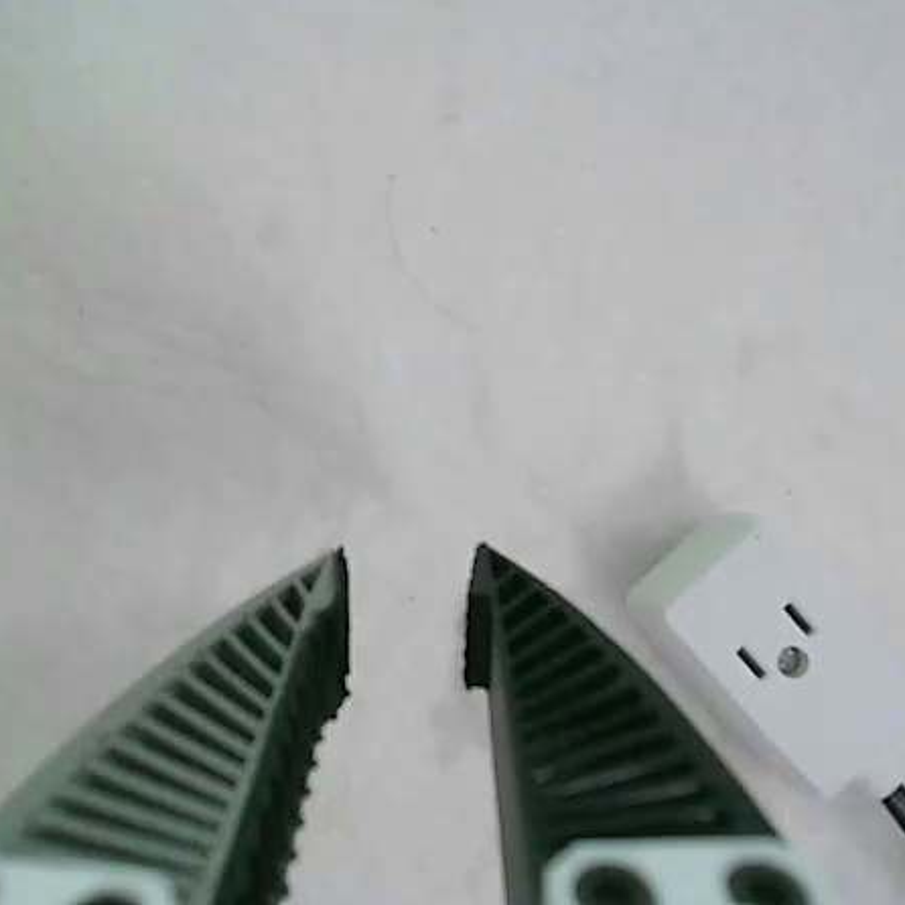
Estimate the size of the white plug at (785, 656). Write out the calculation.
Actual size ~ 5.4 cm
Edges: (678, 548), (901, 772)
Size in the image = sqrt((901 - 678)**2 + (772 - 548)**2) = 316 px
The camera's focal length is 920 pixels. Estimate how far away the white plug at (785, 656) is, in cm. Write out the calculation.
Depth = focal length * actual size / size in the image = 920 * 5.4 / 316 = 15.7 cm
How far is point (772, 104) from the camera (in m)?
0.17
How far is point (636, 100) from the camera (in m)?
0.17
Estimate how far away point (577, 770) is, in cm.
8.9
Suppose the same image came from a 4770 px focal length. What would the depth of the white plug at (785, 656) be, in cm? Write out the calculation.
Depth = focal length * actual size / size in the image = 4770 * 5.4 / 316 = 81.5 cm
